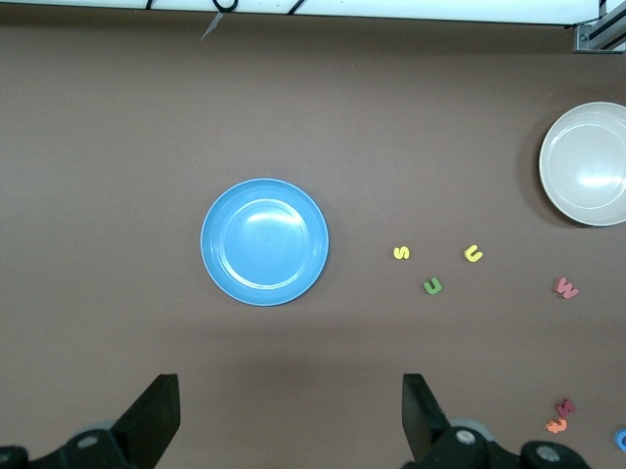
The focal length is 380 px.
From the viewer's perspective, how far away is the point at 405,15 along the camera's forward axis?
610 mm

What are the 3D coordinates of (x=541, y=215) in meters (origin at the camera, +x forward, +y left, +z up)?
(0.618, -0.370, 0.038)

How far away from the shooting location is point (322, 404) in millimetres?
611

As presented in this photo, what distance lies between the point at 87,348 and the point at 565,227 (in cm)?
80.3

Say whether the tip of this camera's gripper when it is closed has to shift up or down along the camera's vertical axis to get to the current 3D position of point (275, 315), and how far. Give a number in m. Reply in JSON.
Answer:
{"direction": "down", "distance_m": 0.061}

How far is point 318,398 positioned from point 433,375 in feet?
0.627

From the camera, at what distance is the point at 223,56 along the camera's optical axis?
609 mm

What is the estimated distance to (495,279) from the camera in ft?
2.024

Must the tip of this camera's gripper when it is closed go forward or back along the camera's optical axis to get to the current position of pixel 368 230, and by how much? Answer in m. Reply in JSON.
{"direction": "forward", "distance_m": 0.449}

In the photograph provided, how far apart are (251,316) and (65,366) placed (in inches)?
12.26

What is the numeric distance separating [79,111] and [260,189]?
320 millimetres

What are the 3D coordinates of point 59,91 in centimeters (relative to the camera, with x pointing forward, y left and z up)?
(60.4, 41.3, 23.8)

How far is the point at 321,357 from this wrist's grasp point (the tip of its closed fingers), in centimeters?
46.6

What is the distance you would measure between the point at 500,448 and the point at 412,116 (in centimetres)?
57.9

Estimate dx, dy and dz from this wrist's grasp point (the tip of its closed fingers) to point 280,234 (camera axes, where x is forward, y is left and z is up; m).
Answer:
(0.439, 0.047, 0.068)

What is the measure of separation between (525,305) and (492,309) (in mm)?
56

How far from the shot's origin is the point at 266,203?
602mm

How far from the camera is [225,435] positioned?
23.95 inches

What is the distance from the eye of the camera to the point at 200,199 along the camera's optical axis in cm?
60.8

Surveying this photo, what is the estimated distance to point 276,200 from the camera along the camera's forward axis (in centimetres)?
60.2

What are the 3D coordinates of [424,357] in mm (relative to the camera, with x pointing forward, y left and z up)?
(614, -175, -193)

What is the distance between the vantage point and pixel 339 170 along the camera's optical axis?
61.2 centimetres
